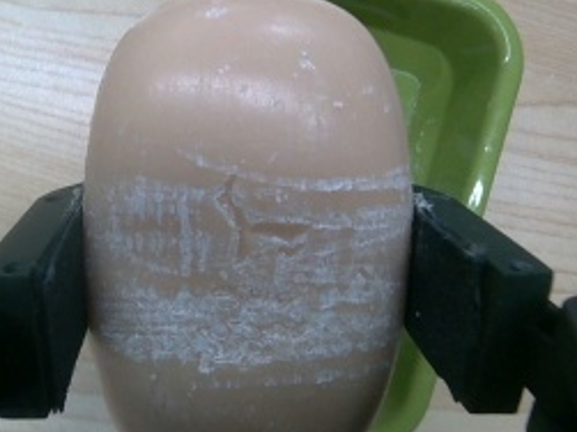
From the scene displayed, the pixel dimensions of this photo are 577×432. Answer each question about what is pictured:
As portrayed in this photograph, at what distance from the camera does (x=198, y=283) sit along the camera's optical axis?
2.69 inches

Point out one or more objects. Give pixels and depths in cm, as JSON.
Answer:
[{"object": "green soap dish", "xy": [463, 56], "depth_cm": 14.9}, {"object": "peach oval soap bar", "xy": [244, 214], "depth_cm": 6.5}]

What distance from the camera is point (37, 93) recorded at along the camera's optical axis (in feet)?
0.51

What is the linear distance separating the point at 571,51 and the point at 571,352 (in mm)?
152

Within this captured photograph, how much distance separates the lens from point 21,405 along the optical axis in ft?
0.20

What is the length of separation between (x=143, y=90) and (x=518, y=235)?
151mm

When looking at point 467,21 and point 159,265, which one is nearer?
point 159,265

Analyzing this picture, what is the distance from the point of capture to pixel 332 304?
0.238ft

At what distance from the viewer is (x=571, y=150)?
0.602 ft

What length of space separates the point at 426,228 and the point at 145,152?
0.04m

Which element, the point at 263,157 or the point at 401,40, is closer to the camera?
the point at 263,157

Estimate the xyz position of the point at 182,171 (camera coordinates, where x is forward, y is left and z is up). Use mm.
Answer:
(63, 14, 6)

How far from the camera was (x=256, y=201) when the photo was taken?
65mm

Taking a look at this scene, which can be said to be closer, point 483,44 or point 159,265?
point 159,265

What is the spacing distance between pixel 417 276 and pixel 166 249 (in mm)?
41

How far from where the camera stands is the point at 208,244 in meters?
0.07

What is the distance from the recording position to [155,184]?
0.209ft

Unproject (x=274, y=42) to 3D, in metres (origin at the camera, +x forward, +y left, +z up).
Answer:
(0.067, 0.002, 0.023)
